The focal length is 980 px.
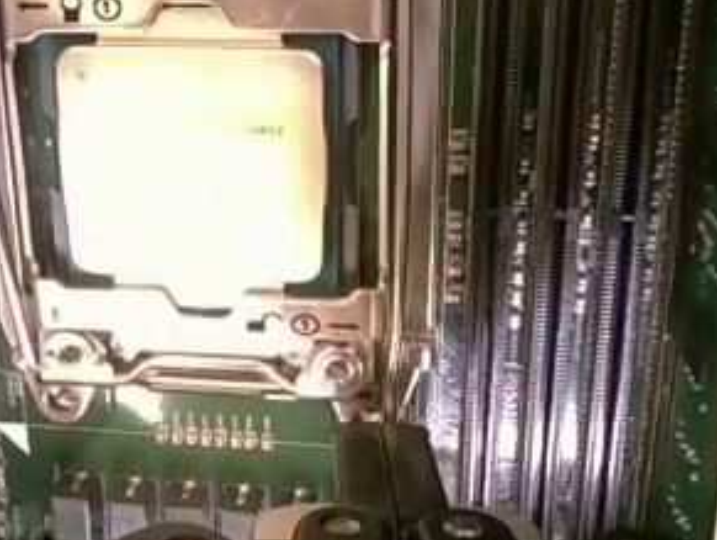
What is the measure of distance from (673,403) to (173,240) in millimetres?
85

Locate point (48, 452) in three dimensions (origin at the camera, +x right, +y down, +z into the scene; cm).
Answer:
(-5.8, 3.4, 18.2)

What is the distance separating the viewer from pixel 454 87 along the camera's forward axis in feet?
0.48

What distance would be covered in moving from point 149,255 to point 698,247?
8.5cm

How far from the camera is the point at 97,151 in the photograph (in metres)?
0.15

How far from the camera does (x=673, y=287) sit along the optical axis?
0.16 metres

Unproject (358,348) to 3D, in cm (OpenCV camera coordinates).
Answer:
(0.0, 1.3, 16.5)

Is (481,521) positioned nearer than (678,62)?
Yes

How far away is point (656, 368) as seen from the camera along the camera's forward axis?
6.43 inches

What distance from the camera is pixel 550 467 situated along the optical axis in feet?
0.57

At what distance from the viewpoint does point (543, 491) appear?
17.6 centimetres

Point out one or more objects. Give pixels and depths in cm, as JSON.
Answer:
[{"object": "cpu", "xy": [190, 166], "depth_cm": 15.0}]

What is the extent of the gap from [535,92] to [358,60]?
0.090 feet

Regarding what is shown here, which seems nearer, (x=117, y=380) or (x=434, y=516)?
(x=434, y=516)

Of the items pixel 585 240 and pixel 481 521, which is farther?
pixel 585 240

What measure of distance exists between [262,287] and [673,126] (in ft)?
0.22

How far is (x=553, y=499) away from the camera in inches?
6.93

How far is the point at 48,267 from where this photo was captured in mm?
161
